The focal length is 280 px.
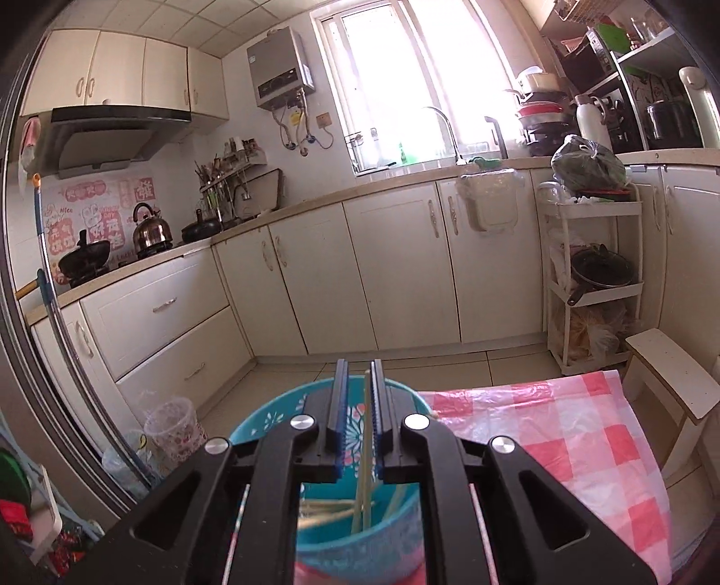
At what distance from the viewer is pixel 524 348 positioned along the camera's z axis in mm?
1046

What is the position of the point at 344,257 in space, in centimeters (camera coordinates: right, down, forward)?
(-6.4, -18.3, 113.5)

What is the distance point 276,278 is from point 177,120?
111.7 centimetres

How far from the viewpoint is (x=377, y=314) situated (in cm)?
119.0

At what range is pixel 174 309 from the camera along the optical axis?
104.0 cm

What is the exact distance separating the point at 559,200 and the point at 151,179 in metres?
2.21

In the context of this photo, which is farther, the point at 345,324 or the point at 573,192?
the point at 345,324

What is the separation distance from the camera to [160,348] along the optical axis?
0.95 meters

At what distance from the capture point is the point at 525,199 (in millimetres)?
836

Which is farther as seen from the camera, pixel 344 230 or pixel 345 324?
pixel 345 324

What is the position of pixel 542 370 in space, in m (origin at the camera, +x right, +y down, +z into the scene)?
(0.709, 0.267, 0.885)

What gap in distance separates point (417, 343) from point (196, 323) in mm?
1043

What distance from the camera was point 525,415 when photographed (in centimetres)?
27.7

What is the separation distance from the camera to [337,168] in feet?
5.01

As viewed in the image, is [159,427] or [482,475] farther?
[159,427]

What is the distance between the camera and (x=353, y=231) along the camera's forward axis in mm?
1082

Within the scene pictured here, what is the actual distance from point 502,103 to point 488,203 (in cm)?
97.5
